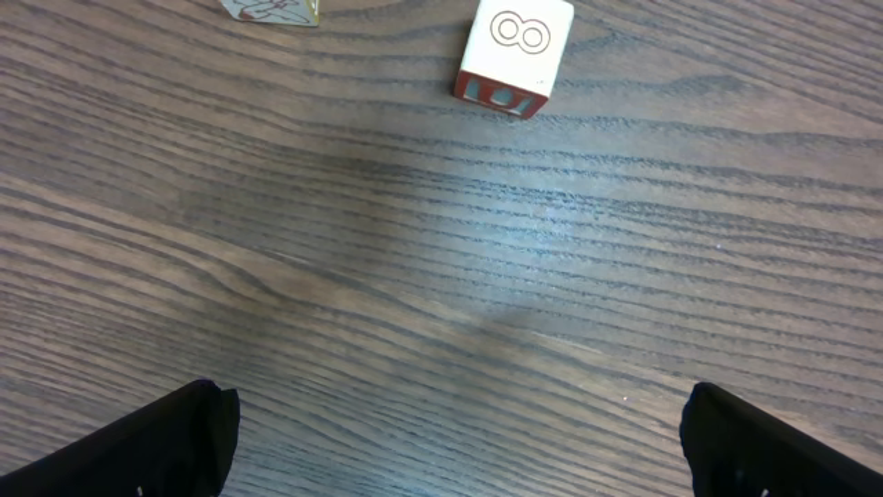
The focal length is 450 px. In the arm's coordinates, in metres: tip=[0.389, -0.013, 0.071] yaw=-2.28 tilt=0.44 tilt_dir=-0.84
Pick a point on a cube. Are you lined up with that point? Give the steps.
Cube: at (519, 33)
Spot straight below the gripper: (428, 334)
Offset right in the image ≈ 0.027 m
Offset up in the image ≈ 0.099 m
Image right, in the arm's axes = (cos(yaw), sin(yaw)) = (cos(-2.28), sin(-2.28)) = (-0.651, -0.759)
Image up, in the arm's axes = (-sin(yaw), cos(yaw)) = (0.759, -0.651)
Move = offset right × image right + offset up × image up = 0.027 × (-0.651, -0.759) + 0.099 × (0.759, -0.651) = (0.058, -0.085) m
Target = tip + move = (0.389, -0.013) + (0.058, -0.085) = (0.447, -0.098) m
Length of the move = √(0.058² + (-0.085)²) = 0.103 m
Lined up (within 0.02 m)? 0.103 ≥ 0.02, so no
